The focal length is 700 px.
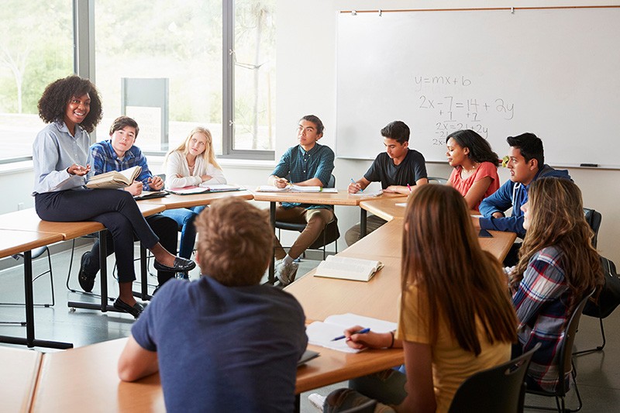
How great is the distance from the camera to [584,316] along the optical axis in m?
4.73

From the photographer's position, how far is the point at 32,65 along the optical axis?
19.7ft

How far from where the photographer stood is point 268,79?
6.46 metres

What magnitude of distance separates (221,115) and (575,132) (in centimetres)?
314

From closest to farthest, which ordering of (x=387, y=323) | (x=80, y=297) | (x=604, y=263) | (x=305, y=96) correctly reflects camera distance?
1. (x=387, y=323)
2. (x=604, y=263)
3. (x=80, y=297)
4. (x=305, y=96)

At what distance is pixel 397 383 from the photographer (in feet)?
7.27

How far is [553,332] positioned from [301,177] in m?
3.37

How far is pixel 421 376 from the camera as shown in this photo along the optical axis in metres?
1.82

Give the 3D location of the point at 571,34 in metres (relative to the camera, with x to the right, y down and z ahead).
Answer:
(1.98, -1.30, 5.32)

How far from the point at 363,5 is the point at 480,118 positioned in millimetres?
1330

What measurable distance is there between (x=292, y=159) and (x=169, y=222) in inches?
48.8

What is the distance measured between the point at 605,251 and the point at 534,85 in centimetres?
141

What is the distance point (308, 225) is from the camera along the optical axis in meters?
5.38

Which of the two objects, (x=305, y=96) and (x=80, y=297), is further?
(x=305, y=96)

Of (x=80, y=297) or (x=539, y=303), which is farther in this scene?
(x=80, y=297)

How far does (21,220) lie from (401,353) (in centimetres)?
279

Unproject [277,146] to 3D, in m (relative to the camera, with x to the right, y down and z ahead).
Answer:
(-0.29, -0.53, 6.22)

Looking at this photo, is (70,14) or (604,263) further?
(70,14)

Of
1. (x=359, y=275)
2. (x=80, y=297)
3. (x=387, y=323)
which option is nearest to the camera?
(x=387, y=323)

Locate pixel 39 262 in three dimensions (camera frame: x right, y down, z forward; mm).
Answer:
(-2242, 463, 5832)

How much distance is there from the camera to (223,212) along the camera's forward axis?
158 centimetres

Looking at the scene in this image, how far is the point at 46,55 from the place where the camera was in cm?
614

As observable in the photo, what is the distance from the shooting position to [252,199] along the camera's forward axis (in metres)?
5.32
